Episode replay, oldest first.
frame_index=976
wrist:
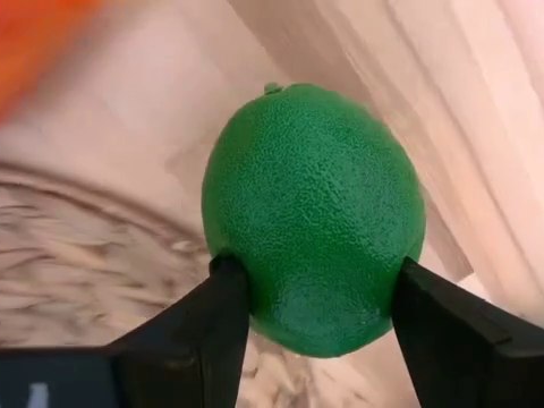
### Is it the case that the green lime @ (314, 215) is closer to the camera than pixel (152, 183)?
yes

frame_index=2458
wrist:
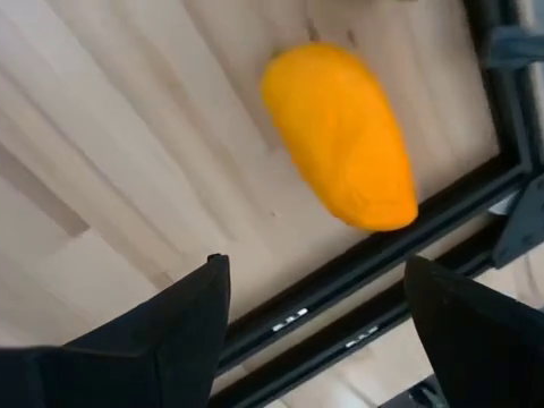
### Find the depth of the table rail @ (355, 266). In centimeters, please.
25.3

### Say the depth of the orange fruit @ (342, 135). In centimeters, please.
17.9

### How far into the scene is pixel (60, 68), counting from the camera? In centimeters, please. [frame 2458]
18.5

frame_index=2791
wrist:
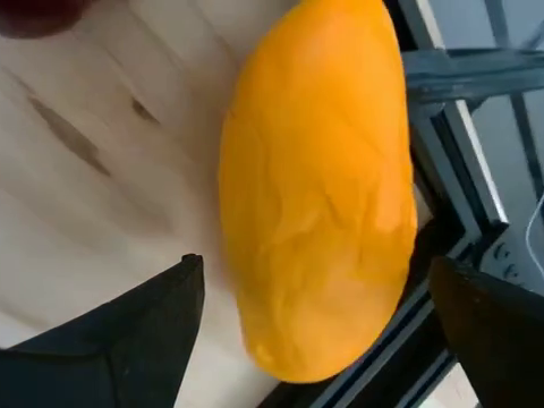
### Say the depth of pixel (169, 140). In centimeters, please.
11.6

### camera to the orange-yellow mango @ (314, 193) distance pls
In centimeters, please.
9.1

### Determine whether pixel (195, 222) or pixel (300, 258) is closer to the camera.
pixel (300, 258)

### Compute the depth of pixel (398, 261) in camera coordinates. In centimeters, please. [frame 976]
8.7

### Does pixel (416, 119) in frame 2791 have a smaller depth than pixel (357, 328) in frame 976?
no

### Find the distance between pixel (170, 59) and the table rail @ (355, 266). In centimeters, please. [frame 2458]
17.3

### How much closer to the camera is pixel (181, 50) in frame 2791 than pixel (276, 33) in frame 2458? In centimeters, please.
8.7

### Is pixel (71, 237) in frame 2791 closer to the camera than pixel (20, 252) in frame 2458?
yes

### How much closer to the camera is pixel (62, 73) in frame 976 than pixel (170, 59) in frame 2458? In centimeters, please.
4.3

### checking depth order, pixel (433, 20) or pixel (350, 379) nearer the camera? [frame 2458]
pixel (433, 20)

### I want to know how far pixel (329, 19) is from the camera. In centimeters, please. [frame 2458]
19.9

